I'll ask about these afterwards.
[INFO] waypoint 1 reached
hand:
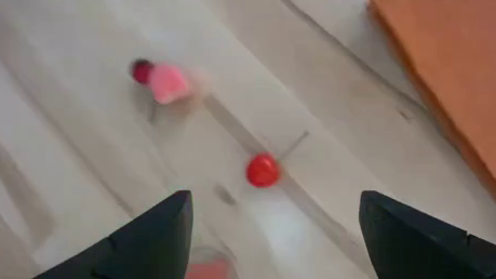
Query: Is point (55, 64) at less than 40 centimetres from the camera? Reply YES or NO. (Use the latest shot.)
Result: YES
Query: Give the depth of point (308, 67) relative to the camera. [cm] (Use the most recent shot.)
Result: about 26.7 centimetres
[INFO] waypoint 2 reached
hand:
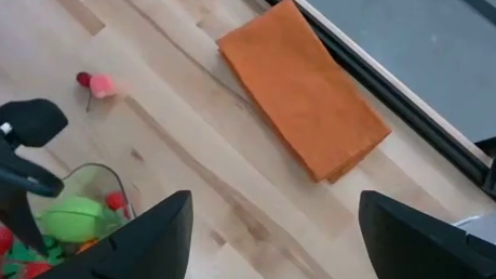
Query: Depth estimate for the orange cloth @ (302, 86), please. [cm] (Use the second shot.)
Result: about 46.4 centimetres
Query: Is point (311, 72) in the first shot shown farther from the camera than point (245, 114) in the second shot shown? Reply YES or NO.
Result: NO
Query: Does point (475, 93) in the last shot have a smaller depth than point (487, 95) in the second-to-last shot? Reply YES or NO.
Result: NO
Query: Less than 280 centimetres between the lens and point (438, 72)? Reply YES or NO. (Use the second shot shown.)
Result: YES
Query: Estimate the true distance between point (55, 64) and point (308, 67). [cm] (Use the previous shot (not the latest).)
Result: about 22.4 centimetres
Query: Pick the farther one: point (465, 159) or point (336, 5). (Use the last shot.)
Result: point (336, 5)
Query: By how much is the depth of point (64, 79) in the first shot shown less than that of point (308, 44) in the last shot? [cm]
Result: 15.7 centimetres
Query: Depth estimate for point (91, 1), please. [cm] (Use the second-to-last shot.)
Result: about 31.2 centimetres
